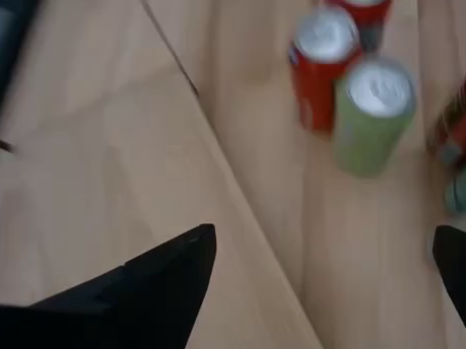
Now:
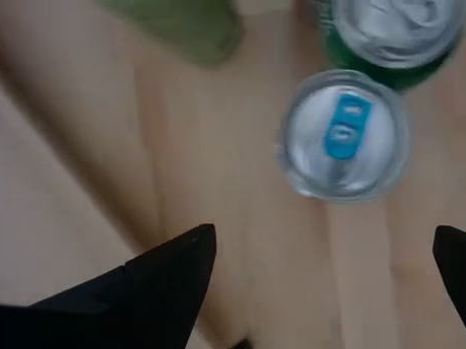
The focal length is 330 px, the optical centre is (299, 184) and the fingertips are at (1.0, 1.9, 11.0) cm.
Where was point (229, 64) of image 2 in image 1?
[375, 180]
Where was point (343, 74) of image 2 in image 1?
out of view
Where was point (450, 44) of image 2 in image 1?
out of view
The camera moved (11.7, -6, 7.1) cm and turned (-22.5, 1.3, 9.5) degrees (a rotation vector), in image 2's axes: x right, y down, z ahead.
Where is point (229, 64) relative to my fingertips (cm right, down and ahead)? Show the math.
Match in image 1: (375, 180)
Lens distortion: small
Corrected for the turn = (375, 180) rotated by (22.5, -1.3, -9.5) degrees = (361, 30)
Shift in x = 361 − 229 = 132 px
Pixels from centre = 361 − 299 = 62 px
Depth = (focal length × move right − pixels from centre × move ahead) / shift = (330 × 11.7 − 62 × 7.1) / 132 = (3861 − 440.2) / 132 = 3420.8 / 132 = 25.9 cm
Right of the camera = (x − centre x) × depth / focal length = (229 − 299) × 25.9 / 330 = -5.5 cm
Down from the camera = (y − centre y) × depth / focal length = (64 − 184) × 25.9 / 330 = -9.4 cm
From the fingertips = (right, down, depth) − fingertips = (-5.5, -9.4, 25.9) − (1.0, 1.9, 11.0) = (-6.5, -11.3, 14.9) cm
Between the fingers? no
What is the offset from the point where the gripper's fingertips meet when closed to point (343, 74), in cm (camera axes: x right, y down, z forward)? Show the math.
Match in image 1: out of view, so can't triangulate
Estimated depth ≈ 12.6 cm
Right of the camera = (x − centre x) × depth / focal length = (343 − 299) × 12.6 / 330 = 1.7 cm
Down from the camera = (y − centre y) × depth / focal length = (74 − 184) × 12.6 / 330 = -4.2 cm
From the fingertips = (right, down, depth) − fingertips = (1.7, -4.2, 12.6) − (1.0, 1.9, 11.0) = (0.7, -6.1, 1.6) cm
Between the fingers? no
